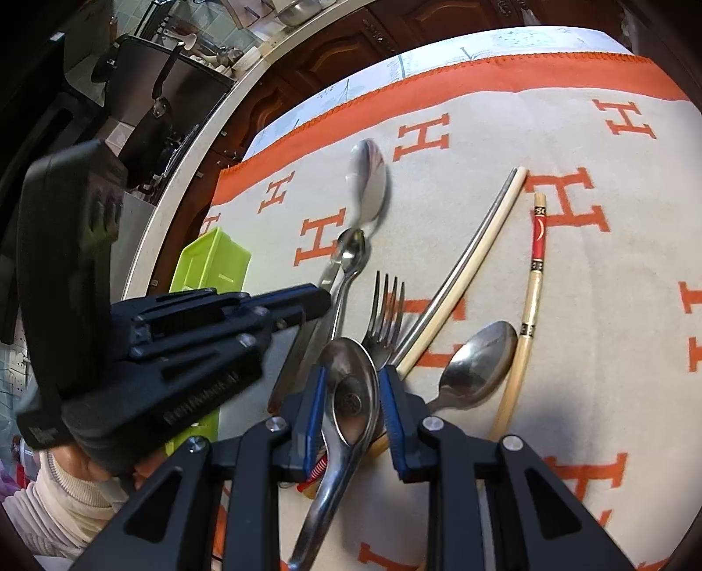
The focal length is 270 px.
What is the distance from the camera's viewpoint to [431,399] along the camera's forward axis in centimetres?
12.1

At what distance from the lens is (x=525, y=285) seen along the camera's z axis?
4.30 inches

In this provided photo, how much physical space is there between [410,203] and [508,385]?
0.124 metres

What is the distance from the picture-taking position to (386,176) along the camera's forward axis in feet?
0.605

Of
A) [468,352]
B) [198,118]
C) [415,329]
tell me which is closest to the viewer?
[468,352]

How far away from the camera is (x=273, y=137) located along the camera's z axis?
382 mm

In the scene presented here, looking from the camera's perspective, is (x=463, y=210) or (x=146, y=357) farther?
(x=463, y=210)

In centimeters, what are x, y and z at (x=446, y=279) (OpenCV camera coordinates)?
(4.9, -1.2, 13.2)

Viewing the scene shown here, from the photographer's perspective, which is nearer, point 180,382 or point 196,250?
point 180,382

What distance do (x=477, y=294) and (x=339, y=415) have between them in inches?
3.49

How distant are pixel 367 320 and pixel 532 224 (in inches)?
4.29

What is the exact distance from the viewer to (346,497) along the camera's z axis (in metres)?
0.126

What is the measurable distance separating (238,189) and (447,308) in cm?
36.9

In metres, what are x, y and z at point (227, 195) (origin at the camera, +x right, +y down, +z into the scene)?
(-0.203, -0.173, 0.378)

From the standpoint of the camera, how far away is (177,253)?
423 millimetres

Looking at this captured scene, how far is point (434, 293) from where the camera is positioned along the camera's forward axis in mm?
137

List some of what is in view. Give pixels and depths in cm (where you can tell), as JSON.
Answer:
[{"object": "cream sleeve", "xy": [66, 488]}, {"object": "fork", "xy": [386, 316], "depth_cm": 14.9}, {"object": "patterned chopstick", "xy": [532, 286], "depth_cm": 10.4}]

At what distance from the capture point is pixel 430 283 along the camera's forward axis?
140 mm
